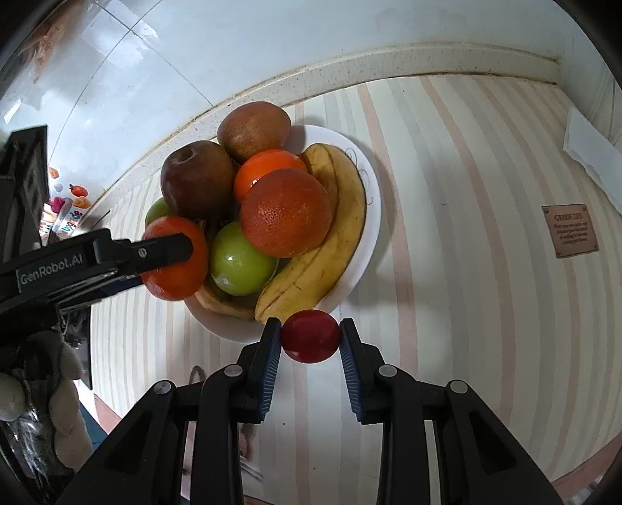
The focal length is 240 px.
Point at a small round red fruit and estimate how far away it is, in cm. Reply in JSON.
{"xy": [310, 333], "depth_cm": 10.5}
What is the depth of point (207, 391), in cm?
6.0
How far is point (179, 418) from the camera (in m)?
0.056
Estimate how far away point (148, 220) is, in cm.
18.9
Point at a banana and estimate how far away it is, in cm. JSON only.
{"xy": [311, 274], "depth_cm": 15.8}
